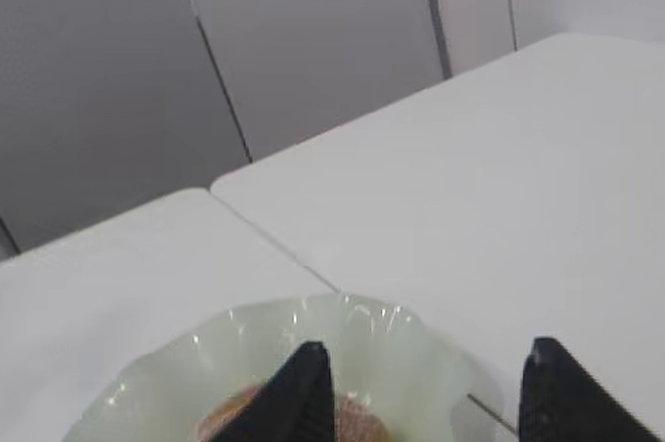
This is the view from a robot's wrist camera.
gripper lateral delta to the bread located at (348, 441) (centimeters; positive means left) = 3.5
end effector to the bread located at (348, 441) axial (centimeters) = 16.4
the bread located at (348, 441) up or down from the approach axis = down
